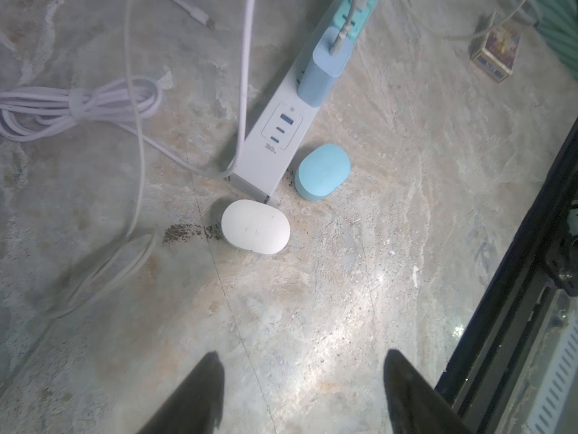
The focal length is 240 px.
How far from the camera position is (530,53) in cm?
38.5

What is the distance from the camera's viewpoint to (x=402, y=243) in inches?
10.47

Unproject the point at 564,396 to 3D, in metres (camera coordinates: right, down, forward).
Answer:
(0.333, 0.202, 0.270)

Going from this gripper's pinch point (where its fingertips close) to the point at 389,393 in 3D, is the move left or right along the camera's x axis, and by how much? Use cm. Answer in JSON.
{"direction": "right", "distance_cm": 3.2}

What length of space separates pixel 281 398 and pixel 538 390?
304 millimetres

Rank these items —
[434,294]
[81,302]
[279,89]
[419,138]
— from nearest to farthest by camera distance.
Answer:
1. [81,302]
2. [279,89]
3. [434,294]
4. [419,138]

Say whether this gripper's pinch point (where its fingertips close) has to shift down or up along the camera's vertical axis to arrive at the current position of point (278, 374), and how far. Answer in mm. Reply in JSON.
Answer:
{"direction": "down", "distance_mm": 78}

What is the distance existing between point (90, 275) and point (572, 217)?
21.96 inches

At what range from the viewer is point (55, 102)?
0.676 feet

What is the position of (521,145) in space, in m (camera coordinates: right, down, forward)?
(0.344, -0.098, 0.340)

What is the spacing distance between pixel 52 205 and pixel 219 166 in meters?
0.131

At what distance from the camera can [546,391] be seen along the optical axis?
0.265m

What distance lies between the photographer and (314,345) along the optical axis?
0.739 feet

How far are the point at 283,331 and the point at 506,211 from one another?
326 millimetres

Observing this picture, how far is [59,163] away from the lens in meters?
0.210

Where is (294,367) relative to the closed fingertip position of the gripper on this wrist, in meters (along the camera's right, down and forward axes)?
(0.000, 0.075, 0.124)

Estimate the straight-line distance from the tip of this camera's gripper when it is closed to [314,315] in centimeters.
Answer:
14.3

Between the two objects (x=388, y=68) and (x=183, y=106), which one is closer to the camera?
(x=183, y=106)

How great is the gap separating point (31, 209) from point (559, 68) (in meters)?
0.739

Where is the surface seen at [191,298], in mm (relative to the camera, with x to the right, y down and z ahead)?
(-82, 65, 211)

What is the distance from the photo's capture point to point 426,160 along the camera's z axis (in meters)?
0.295

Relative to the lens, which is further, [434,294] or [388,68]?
[388,68]

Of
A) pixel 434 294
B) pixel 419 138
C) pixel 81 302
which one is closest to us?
pixel 81 302

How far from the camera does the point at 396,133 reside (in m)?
0.293

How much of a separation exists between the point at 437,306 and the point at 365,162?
17.1 centimetres

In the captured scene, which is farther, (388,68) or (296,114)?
(388,68)

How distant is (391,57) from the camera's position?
0.315 m
